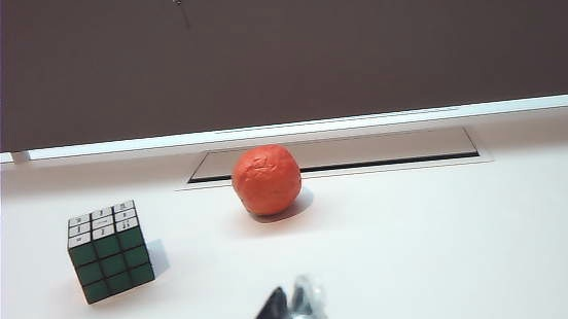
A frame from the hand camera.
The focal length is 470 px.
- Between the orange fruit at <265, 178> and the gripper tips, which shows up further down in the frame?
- the gripper tips
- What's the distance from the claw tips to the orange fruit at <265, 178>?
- 37.7 cm
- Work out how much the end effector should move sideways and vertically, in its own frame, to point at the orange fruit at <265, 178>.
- 6.7 cm left and 21.8 cm down
